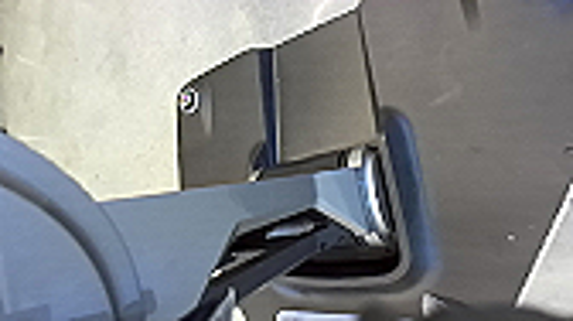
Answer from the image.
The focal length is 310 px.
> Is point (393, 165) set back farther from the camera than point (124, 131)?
Nope.
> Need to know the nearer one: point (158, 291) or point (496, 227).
Point (158, 291).
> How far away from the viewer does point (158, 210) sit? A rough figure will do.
15 centimetres.
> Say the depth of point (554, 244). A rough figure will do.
31 centimetres.
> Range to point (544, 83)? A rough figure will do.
34 centimetres.
